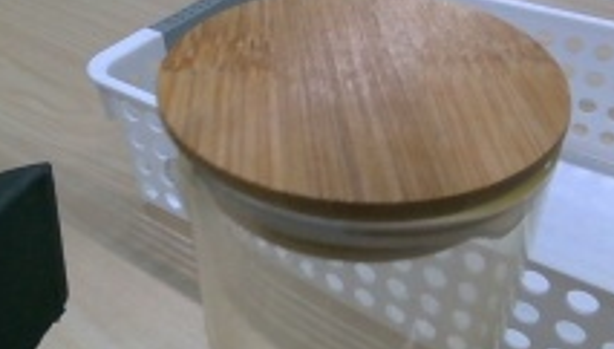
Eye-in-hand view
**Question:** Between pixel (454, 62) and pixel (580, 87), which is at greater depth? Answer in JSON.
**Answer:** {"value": "pixel (580, 87)"}

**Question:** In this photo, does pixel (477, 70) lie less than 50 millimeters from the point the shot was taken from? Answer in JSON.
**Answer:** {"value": false}

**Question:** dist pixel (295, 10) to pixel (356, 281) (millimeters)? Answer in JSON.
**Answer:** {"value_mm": 58}

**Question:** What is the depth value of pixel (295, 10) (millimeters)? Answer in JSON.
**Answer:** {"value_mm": 122}

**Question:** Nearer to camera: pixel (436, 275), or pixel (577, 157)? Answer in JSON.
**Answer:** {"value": "pixel (436, 275)"}

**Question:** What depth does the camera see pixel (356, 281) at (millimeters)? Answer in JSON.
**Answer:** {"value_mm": 90}

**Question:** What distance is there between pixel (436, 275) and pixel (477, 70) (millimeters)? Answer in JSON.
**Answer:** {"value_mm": 36}

